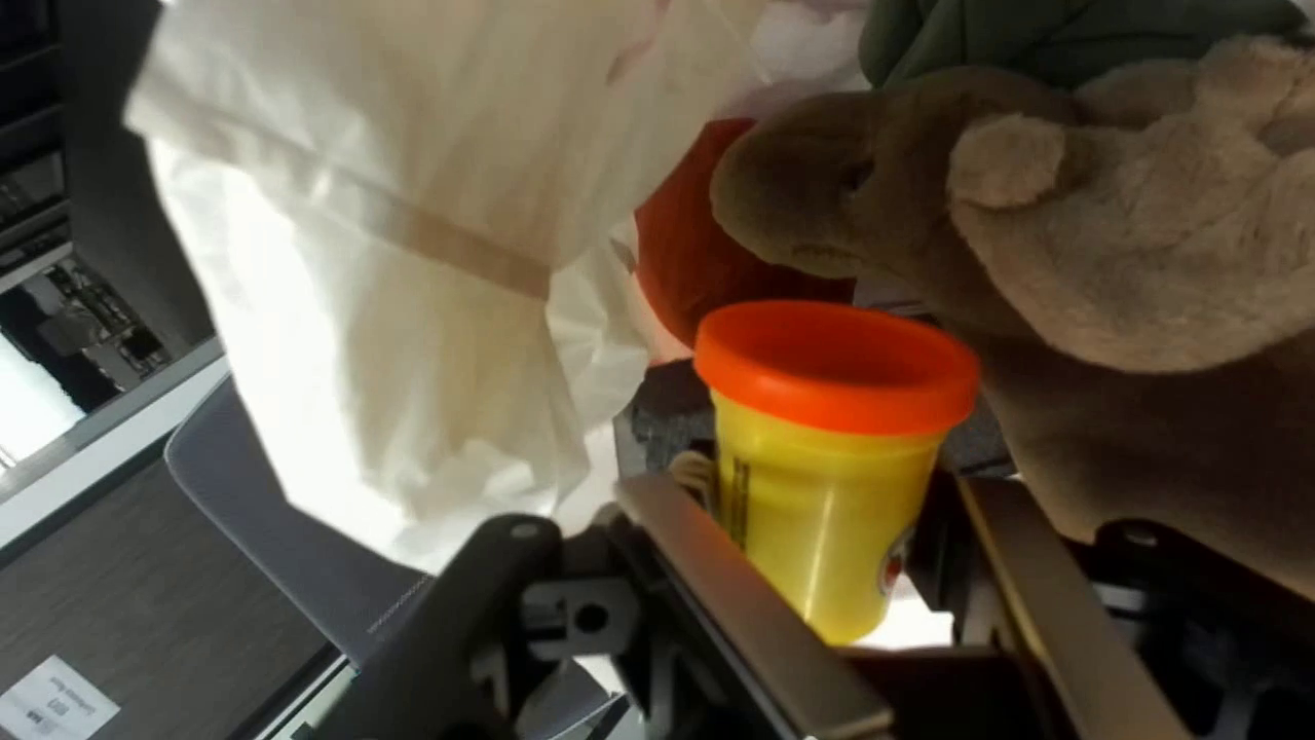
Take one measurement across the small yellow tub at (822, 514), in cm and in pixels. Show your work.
Actual size ≈ 3.9 cm
Opposite edges: (715, 415), (924, 504)
Size in pixels = √((924 − 715)² + (504 − 415)²) = 227 px
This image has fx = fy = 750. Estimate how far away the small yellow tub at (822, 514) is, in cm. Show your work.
Distance from the camera = focal length × actual size / size in pixels = 750 × 3.9 / 227 = 12.9 cm
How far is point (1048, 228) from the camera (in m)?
0.122
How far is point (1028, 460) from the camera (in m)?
0.152
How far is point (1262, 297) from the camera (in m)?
0.107
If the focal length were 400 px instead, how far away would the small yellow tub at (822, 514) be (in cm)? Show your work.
Distance from the camera = focal length × actual size / size in pixels = 400 × 3.9 / 227 = 6.9 cm
